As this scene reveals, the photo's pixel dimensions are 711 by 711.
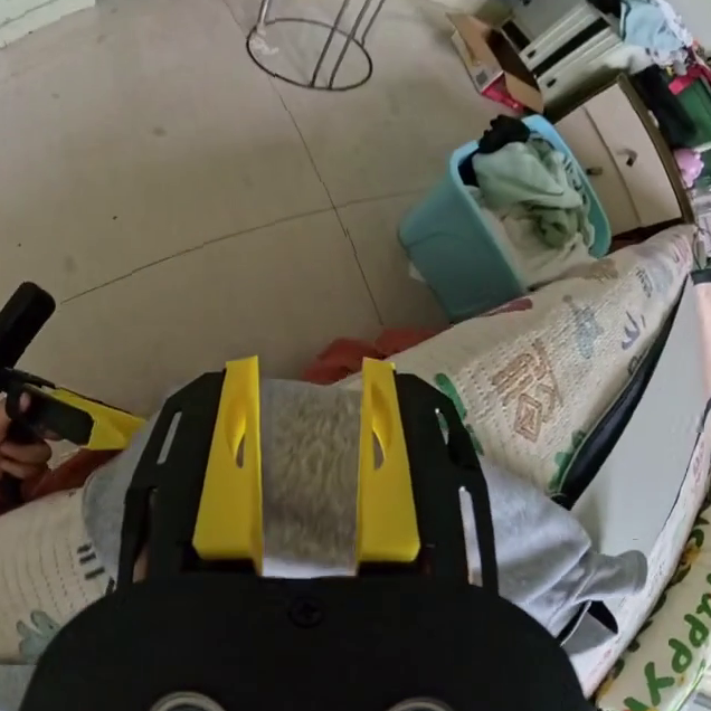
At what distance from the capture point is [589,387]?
1.010 feet

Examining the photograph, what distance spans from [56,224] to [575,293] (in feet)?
3.322

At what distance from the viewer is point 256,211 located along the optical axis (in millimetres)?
674

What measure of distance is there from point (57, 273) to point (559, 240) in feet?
3.698

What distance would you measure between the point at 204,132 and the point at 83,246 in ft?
1.342

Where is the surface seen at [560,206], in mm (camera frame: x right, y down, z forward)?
(420, -298, 528)

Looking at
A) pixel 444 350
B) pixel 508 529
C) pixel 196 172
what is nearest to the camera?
pixel 508 529

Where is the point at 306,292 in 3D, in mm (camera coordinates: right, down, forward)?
(-113, -150, 725)

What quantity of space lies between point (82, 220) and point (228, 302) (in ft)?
1.389

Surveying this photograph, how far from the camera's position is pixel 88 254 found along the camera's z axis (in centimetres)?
52.7

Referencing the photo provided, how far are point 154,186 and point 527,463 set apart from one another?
2.816 ft

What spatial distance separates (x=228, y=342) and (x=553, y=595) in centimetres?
70.6

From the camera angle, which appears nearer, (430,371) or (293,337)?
(430,371)

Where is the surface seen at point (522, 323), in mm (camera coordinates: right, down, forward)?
(176, -34, 308)

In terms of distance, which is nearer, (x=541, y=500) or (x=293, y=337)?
(x=541, y=500)

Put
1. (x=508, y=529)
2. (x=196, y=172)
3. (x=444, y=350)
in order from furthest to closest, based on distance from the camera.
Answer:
(x=196, y=172), (x=444, y=350), (x=508, y=529)

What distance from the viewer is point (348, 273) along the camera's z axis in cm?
76.2

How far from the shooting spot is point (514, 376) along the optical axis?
272 millimetres

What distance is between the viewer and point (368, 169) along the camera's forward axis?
2.561 feet

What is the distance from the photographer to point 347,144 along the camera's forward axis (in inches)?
29.89

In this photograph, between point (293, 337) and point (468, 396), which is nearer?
point (468, 396)

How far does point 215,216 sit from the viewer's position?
0.639 meters

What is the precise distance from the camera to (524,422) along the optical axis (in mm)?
263
